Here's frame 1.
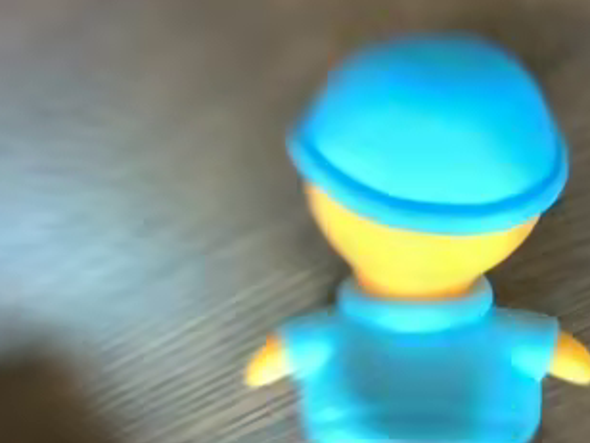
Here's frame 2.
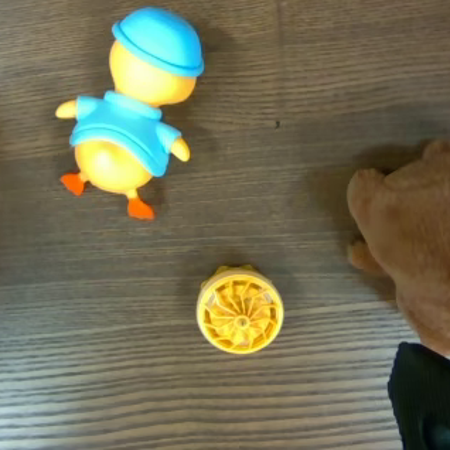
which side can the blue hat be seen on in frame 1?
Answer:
Right
